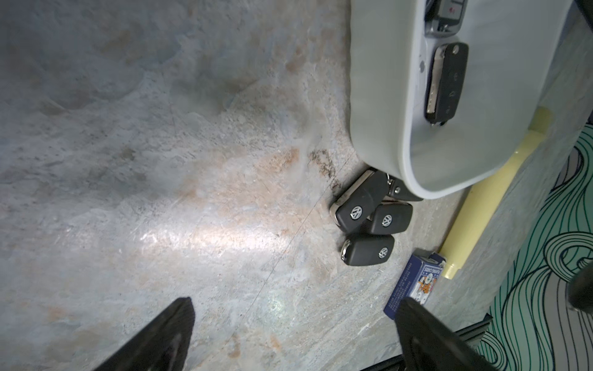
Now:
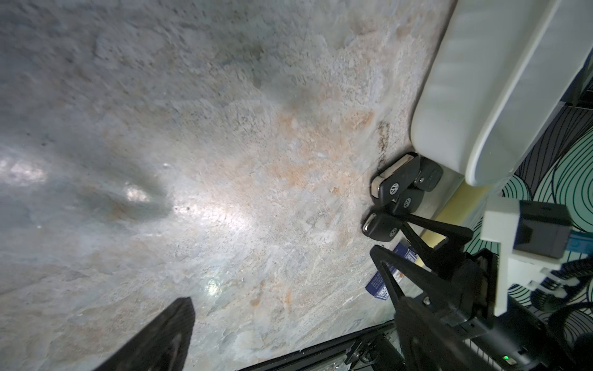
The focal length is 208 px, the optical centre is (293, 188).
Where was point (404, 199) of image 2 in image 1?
[381, 217]
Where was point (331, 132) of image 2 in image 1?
[249, 184]
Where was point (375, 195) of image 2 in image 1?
[337, 223]
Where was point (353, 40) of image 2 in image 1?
[233, 99]
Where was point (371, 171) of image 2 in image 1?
[326, 199]
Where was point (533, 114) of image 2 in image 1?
[524, 78]
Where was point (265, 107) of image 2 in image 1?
[159, 192]
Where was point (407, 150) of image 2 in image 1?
[366, 166]
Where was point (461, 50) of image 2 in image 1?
[367, 59]
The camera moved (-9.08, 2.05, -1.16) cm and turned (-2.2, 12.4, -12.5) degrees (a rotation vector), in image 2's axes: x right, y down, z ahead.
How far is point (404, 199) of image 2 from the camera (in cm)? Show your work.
In image 1: (381, 217)
Lens distortion: small
Corrected for the turn = (381, 217) rotated by (2.2, -12.4, 12.5) degrees = (325, 220)
Parallax in x = 325 - 404 = -79 px
Pixels from centre = 325 - 293 = 32 px
Depth = (focal length * move right - pixels from centre * move ahead) / parallax = (208 * (-9.08) - 32 * (-1.16)) / (-79) = (-1888.64 - (-37.12)) / (-79) = -1851.52 / (-79) = 23.4 cm
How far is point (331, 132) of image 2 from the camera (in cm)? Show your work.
In image 1: (249, 184)
Lens distortion: small
Corrected for the turn = (249, 184) rotated by (2.2, -12.4, 12.5) degrees = (202, 160)
Parallax in x = 202 - 331 = -129 px
Pixels from centre = 202 - 293 = -91 px
Depth = (focal length * move right - pixels from centre * move ahead) / parallax = (208 * (-9.08) - (-91) * (-1.16)) / (-129) = (-1888.64 - 105.56) / (-129) = -1994.2 / (-129) = 15.5 cm
